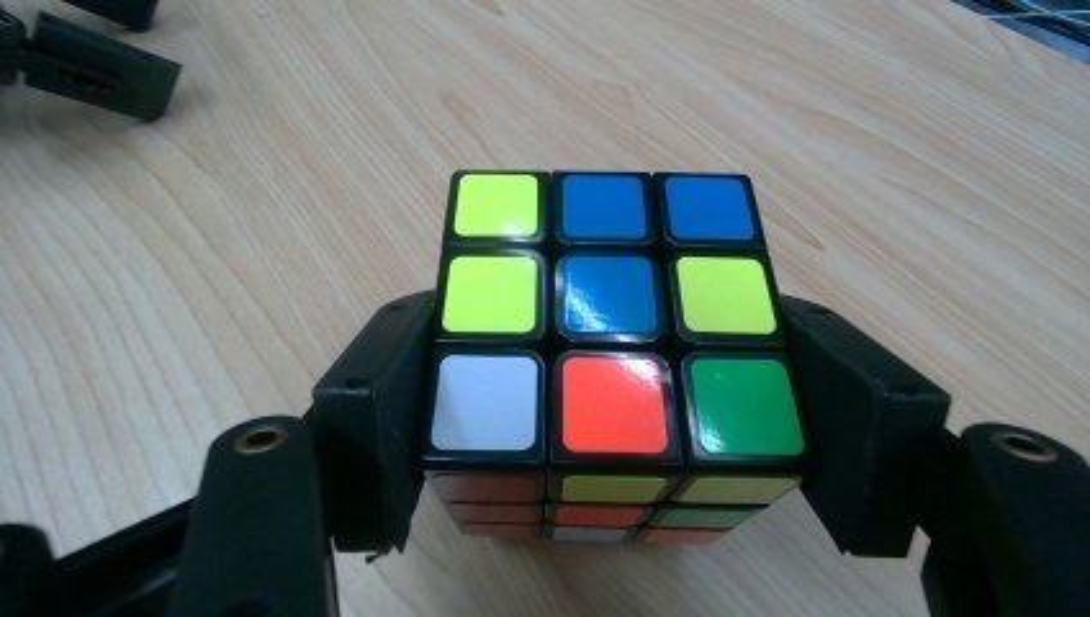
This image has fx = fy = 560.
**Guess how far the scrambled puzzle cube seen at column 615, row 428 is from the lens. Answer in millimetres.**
70 millimetres

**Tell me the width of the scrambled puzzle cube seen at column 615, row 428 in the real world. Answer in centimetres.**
5 centimetres

